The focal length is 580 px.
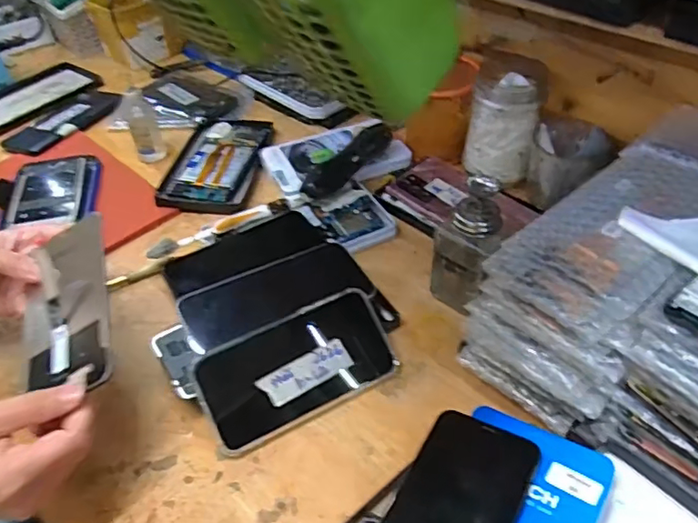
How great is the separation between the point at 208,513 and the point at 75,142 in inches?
20.30

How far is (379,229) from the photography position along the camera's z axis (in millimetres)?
573

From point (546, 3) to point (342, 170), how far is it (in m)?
0.244

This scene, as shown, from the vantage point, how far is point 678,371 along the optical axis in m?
0.340

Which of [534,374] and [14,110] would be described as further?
[14,110]

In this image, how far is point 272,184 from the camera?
0.640 metres

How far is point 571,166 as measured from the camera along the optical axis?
541 millimetres

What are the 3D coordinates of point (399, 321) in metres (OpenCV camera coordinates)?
(0.043, 0.052, 0.500)

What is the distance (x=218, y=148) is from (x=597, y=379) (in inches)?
18.93

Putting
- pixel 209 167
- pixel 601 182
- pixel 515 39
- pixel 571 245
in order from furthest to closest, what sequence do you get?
pixel 209 167
pixel 515 39
pixel 601 182
pixel 571 245

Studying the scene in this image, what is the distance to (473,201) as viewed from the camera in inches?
18.08

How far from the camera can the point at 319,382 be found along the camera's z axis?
1.468 ft

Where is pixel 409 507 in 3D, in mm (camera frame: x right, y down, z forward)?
(36, 145, 343)

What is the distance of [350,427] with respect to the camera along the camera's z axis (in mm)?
435

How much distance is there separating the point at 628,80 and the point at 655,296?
0.848 ft

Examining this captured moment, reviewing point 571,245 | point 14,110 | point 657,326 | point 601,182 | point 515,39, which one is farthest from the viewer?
point 14,110

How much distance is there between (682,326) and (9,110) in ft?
2.755

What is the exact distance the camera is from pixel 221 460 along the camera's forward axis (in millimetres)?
422

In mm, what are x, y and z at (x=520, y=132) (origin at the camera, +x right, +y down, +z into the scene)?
(169, -128, 567)

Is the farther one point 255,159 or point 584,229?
point 255,159

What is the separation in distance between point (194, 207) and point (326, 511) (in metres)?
0.355

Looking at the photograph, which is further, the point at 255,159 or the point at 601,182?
the point at 255,159

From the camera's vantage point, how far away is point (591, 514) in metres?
0.336
